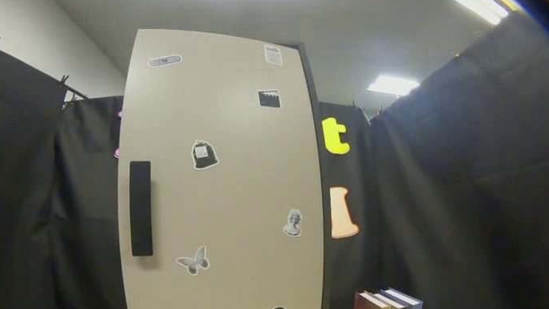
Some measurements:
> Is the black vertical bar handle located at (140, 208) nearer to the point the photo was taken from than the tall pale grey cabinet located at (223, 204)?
Yes.
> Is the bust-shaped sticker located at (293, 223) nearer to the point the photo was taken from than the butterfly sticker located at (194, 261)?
No.
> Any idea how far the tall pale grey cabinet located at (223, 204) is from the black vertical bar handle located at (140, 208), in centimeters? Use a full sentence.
The direct distance between the tall pale grey cabinet located at (223, 204) and the black vertical bar handle located at (140, 208) works out to 11.4 centimeters.
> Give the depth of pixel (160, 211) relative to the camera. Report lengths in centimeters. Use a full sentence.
Seen from the camera, pixel (160, 211) lies at a depth of 29.3 centimeters.
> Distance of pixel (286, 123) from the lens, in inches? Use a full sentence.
The camera is separated from pixel (286, 123) by 17.8 inches.
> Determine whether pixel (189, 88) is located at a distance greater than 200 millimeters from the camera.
Yes.
